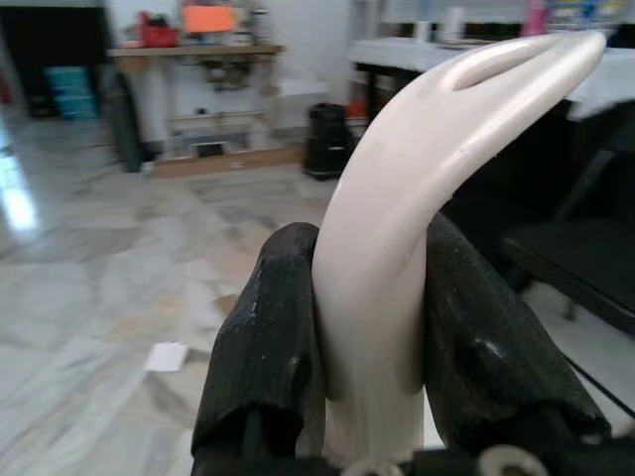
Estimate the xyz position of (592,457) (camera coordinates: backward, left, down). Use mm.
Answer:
(-90, -62, 50)

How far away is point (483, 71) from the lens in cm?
6.9

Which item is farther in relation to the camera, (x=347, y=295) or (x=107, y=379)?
(x=107, y=379)

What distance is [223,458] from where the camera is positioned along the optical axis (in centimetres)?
8.6

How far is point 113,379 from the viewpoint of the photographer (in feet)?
3.332

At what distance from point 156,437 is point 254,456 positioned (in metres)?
0.954

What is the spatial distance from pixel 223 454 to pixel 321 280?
0.048 metres

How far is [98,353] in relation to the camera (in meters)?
1.094

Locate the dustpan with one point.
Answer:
(437,168)

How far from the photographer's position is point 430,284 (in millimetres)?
68

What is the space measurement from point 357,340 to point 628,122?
4.026 feet

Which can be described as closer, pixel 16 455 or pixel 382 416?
pixel 382 416

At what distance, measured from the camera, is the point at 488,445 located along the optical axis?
0.299 feet

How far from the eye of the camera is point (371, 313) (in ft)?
0.210

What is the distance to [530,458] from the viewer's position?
3.51 inches

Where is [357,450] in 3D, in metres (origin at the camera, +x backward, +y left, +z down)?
(-0.078, -0.008, 0.042)
